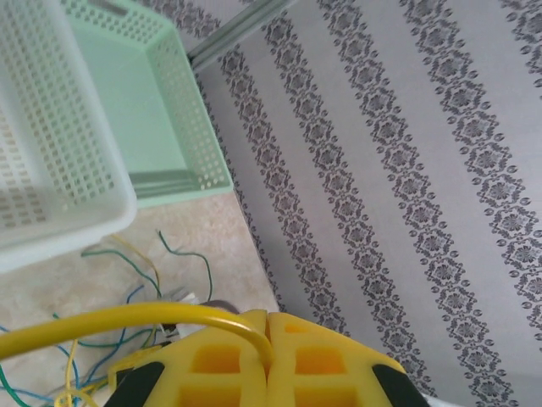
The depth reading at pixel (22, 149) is 385 millimeters.
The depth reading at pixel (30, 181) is 381 millimeters.
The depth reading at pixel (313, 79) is 712 millimeters.
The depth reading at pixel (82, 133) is 375 millimeters.
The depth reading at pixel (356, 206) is 704 millimeters.
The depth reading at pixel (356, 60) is 666 millimeters.
